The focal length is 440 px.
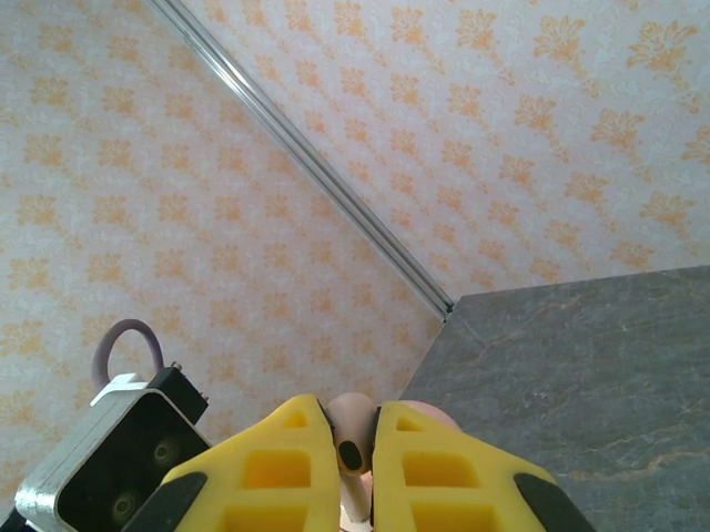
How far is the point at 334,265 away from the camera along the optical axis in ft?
2.877

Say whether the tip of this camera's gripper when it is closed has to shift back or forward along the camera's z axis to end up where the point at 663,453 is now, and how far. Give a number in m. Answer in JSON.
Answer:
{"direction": "forward", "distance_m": 0.330}

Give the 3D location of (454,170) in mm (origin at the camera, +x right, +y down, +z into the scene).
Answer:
(151, -147, 690)

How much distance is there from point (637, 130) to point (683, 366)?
0.267 m

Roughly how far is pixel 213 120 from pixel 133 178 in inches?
7.20

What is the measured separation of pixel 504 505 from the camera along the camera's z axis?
57 mm

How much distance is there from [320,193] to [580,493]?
65.9cm

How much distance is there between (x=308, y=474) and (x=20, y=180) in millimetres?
768

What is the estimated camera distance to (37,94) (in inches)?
25.99

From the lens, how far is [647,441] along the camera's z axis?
0.442 meters

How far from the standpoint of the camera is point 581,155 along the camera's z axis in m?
0.545

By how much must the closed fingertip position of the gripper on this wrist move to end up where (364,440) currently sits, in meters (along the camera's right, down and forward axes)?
(0.001, 0.000, -0.007)

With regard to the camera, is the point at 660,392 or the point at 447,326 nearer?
the point at 660,392

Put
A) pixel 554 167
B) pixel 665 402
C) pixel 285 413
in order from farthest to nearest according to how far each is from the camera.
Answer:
pixel 554 167
pixel 665 402
pixel 285 413

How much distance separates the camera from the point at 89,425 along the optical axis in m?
0.134

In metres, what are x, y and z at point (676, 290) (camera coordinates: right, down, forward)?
(0.406, 0.037, 0.551)

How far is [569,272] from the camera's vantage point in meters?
0.700

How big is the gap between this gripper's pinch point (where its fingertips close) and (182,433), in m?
0.081

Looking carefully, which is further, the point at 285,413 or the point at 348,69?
the point at 348,69

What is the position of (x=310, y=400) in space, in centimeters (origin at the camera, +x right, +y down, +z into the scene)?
(-1.0, 2.8, 8.9)

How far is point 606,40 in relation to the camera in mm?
439

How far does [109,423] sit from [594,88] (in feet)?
1.783

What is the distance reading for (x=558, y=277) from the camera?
2.376 feet

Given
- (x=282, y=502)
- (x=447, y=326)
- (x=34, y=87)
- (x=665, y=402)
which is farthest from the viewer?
(x=447, y=326)

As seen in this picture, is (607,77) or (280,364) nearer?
(607,77)

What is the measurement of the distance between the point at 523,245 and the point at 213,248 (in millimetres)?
531

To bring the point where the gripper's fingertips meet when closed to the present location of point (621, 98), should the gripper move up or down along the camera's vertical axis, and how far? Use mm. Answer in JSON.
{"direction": "up", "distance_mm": 215}
